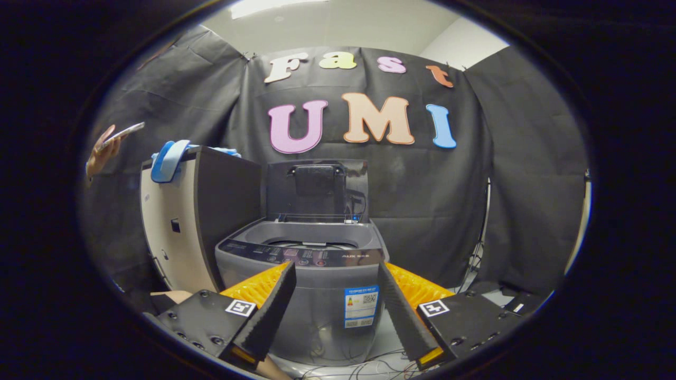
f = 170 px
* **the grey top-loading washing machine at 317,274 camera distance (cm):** 25
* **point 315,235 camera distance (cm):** 51
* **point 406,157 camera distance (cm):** 75
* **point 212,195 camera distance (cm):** 30
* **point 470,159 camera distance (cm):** 75
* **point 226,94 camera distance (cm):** 63
